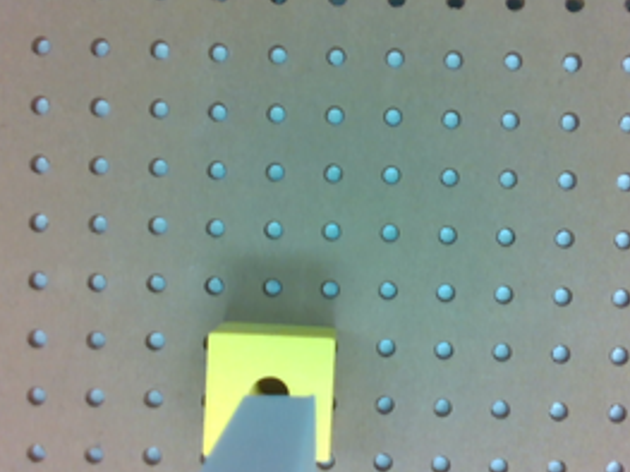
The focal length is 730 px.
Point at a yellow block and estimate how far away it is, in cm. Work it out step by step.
Position in the image: (252, 358)
Opposite edges: (208, 388), (332, 394)
Span in pixels = sqrt((332 - 208)^2 + (394 - 388)^2) = 124 px
Physical span: about 5.0 cm
Distance = focal length * physical span / span in pixels = 730 * 5.0 / 124 = 29.4 cm
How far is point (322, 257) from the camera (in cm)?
32.4
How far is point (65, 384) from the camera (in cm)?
32.6
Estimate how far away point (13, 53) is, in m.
0.322
